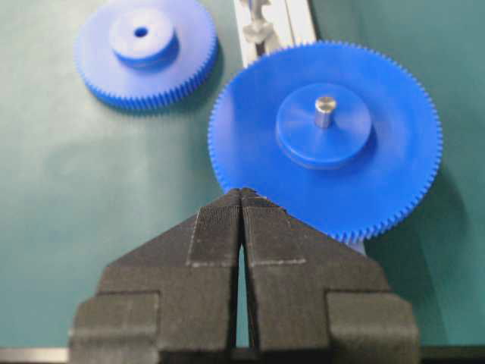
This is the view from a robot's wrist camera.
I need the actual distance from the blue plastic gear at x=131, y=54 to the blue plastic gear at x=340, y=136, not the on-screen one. 187 millimetres
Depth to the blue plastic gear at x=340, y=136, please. 301 millimetres
